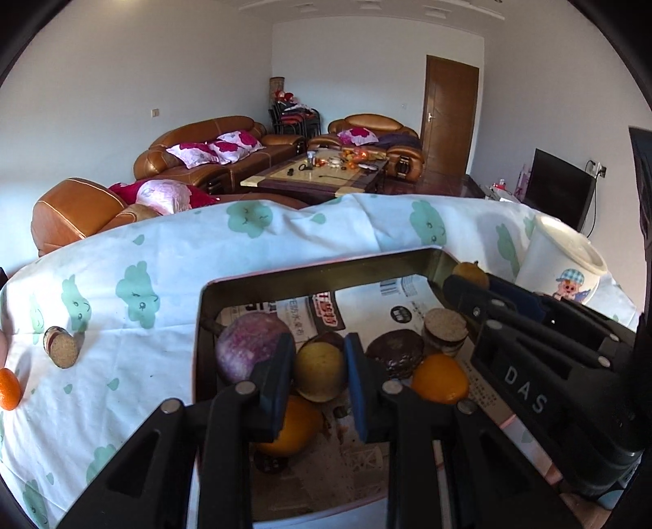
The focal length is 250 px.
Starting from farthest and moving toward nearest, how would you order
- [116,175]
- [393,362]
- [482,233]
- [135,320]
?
[116,175] → [482,233] → [135,320] → [393,362]

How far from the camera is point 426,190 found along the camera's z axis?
2.985m

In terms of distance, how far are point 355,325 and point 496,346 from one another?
133 millimetres

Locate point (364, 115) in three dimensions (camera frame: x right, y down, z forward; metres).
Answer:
(0.707, -2.528, 3.212)

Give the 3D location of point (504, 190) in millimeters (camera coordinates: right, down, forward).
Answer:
(1660, -790, 1664)

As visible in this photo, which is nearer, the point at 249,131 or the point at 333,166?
the point at 333,166

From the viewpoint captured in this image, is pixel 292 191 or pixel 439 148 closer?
pixel 292 191

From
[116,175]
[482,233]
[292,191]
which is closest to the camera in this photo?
[482,233]

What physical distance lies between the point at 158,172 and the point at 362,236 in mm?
2344

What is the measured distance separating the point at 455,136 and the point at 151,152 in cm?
432.7

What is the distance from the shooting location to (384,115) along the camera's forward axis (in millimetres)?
3339

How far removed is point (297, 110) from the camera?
127.66 inches

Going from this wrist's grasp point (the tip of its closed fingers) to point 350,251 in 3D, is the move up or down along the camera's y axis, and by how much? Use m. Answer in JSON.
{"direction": "up", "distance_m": 0.058}

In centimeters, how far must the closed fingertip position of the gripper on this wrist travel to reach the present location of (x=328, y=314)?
6.7

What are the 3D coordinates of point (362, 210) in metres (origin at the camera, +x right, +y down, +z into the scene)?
(0.042, -0.064, 0.228)

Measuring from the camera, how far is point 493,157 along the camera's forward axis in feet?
8.392

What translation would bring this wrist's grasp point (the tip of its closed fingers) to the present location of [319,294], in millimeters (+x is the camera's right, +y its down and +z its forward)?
(1, -22, 72)

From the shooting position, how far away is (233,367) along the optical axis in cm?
11.7

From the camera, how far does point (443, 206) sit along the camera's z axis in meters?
0.244

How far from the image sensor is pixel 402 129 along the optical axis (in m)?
3.116

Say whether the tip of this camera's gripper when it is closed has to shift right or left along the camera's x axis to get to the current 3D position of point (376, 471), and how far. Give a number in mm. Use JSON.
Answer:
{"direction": "right", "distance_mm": 33}

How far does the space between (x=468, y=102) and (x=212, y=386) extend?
15.419ft

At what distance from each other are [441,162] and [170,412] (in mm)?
4601

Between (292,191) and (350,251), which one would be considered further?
(292,191)

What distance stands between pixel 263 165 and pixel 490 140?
323.9 centimetres

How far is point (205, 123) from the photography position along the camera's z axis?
228.9cm

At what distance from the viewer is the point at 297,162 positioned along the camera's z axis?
185.0cm
